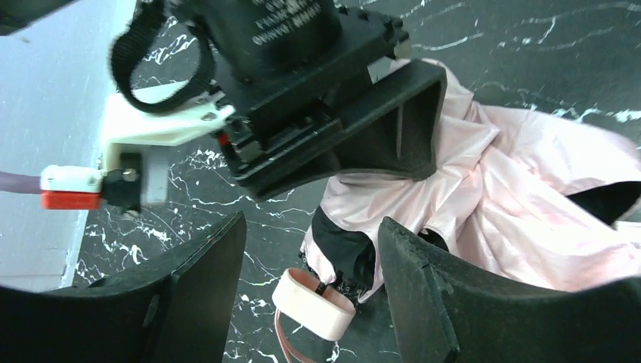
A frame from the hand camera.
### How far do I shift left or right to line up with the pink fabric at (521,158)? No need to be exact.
11cm to the right

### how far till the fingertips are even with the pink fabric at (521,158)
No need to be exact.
4cm

